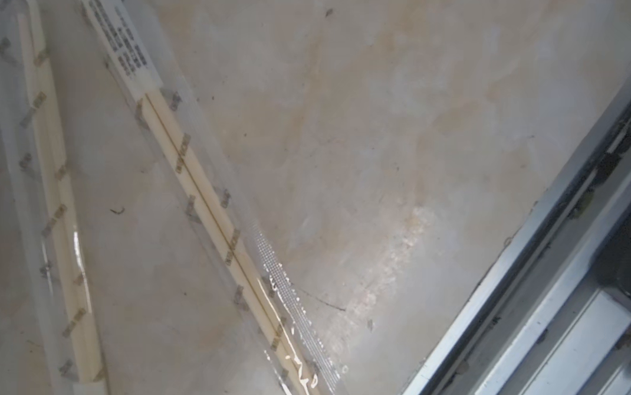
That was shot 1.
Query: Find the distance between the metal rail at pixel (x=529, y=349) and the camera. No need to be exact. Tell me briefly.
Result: Roughly 0.18 metres.
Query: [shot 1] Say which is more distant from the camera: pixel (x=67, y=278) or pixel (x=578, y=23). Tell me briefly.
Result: That would be pixel (x=578, y=23).
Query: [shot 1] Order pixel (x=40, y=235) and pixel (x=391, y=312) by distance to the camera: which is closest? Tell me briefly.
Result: I'd say pixel (x=40, y=235).
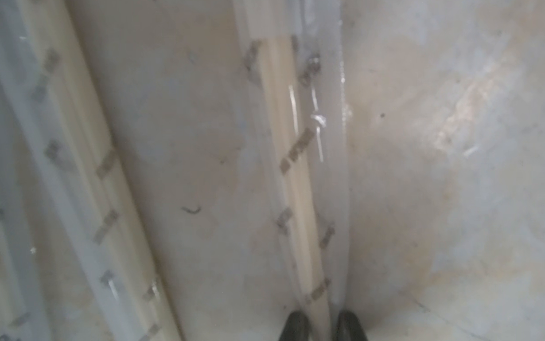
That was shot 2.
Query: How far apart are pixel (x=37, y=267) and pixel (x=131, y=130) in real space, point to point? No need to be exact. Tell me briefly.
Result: Roughly 0.06 metres in a straight line.
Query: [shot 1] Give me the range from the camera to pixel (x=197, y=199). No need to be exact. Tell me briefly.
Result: It's roughly 0.15 metres from the lens.
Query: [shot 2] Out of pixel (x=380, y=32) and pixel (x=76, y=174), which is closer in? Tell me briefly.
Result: Pretty sure it's pixel (x=380, y=32).
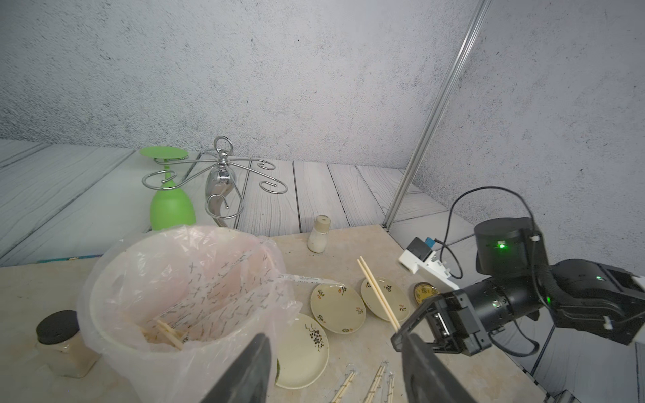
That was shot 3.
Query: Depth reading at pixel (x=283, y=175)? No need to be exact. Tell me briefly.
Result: Somewhere near 0.69 metres.
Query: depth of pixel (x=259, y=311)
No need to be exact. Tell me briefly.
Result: Estimated at 0.27 metres.
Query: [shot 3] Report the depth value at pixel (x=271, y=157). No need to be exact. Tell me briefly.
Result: Maybe 0.64 metres.
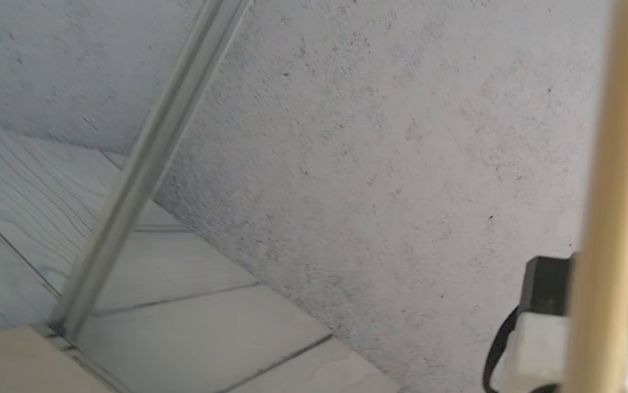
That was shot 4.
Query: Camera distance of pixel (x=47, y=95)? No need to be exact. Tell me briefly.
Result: The depth is 0.75 metres.
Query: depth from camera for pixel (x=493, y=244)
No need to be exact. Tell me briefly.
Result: About 0.67 metres.
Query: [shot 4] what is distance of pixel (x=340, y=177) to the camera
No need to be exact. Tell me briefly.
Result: Looks like 0.77 metres.
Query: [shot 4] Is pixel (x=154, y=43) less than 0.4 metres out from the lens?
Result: Nope
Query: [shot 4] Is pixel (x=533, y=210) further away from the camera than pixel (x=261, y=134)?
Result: Nope
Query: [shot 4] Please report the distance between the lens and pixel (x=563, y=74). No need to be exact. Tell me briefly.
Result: It's 0.64 metres away.
